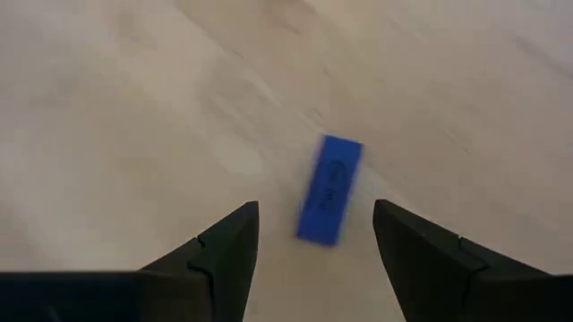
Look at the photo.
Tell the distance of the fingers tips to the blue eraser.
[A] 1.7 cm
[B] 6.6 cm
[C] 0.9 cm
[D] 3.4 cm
D
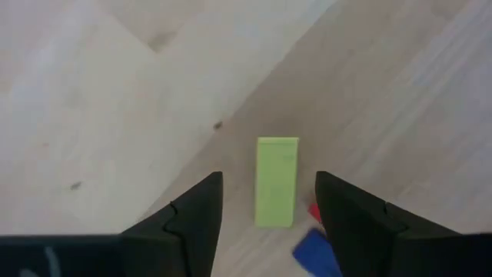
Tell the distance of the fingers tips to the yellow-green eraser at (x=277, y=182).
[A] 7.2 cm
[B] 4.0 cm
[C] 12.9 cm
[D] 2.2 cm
D
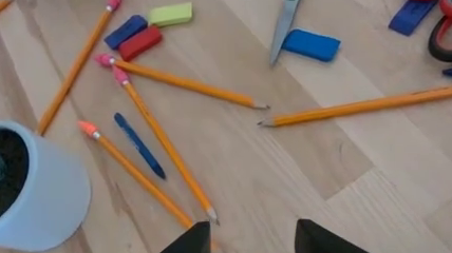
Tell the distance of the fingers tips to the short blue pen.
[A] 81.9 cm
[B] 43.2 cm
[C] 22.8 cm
C
